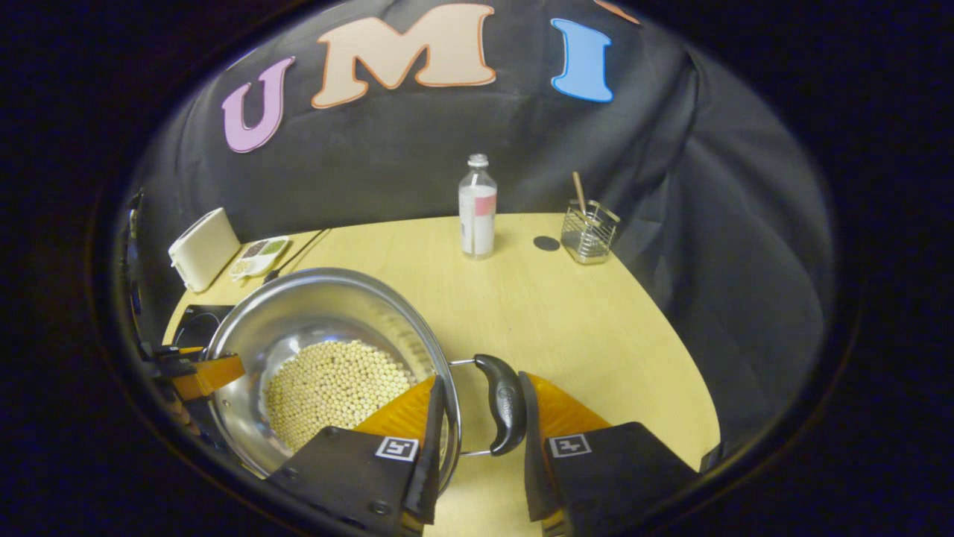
Q1. How wide does the bottle seen at (x=478, y=187) measure? I need it in centimetres. Leave out the unit.
A1. 6

